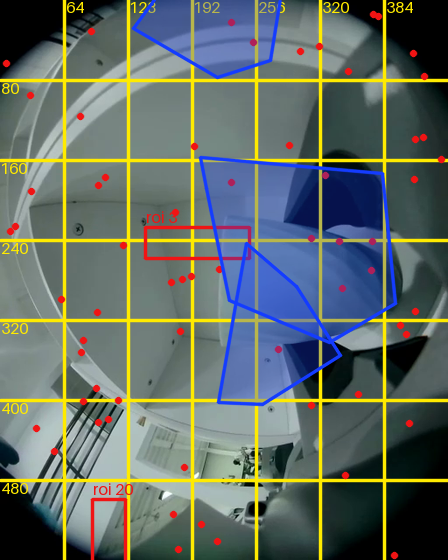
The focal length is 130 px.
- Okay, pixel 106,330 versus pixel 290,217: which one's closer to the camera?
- The nearer one is pixel 290,217.
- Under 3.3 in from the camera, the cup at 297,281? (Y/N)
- Y
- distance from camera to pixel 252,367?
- About 11.7 in.
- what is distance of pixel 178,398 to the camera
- Around 8.9 in.
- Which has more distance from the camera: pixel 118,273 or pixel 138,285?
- It would be pixel 138,285.
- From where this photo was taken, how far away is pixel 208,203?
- 9.2 in, roughly.
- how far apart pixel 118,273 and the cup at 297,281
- Best guess: 8.9 in.
